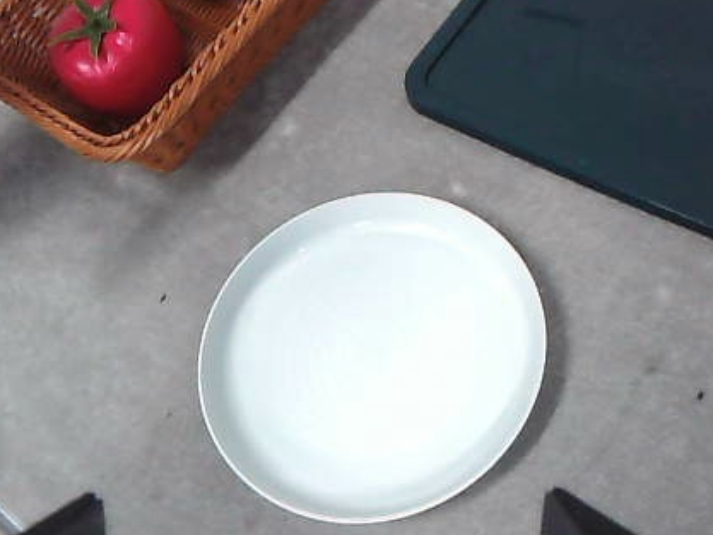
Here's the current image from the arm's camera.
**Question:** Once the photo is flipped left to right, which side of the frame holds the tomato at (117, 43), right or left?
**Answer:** Right

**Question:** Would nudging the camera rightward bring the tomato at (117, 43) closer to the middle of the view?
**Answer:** No

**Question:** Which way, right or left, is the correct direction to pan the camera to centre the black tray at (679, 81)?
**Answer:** Right

